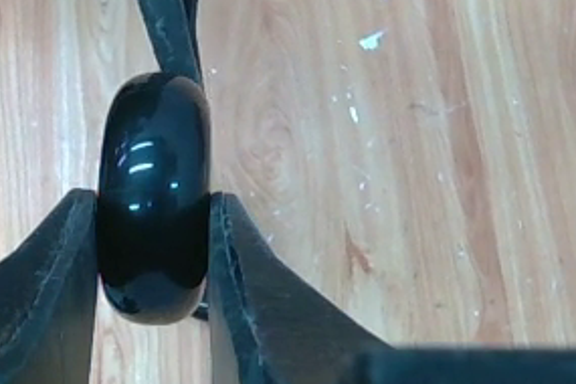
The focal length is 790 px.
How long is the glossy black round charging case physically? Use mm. Roughly 46 millimeters
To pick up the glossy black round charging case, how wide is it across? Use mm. Roughly 20 millimeters
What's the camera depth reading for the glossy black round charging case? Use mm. Roughly 136 millimeters
